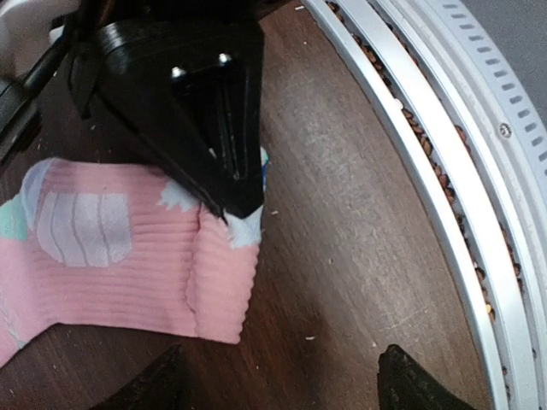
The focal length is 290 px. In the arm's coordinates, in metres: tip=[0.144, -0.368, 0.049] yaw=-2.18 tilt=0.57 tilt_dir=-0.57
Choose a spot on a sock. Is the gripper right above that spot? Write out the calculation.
Sock: at (112, 256)
Where the gripper would land: (286, 333)
Offset right in the image ~ -0.087 m
Offset up in the image ~ 0.036 m
Image right, in the arm's axes = (cos(yaw), sin(yaw)) = (cos(-2.18), sin(-2.18)) = (-0.572, -0.820)
Image up, in the arm's axes = (-sin(yaw), cos(yaw)) = (0.820, -0.572)
Move = offset right * image right + offset up * image up = -0.087 * (-0.572, -0.820) + 0.036 * (0.820, -0.572) = (0.079, 0.051) m
Goal = tip + move = (0.144, -0.368) + (0.079, 0.051) = (0.223, -0.317) m
Length of the move = sqrt(0.079**2 + 0.051**2) = 0.094 m
Lined up (within 0.02 m)? 0.094 >= 0.02, so no
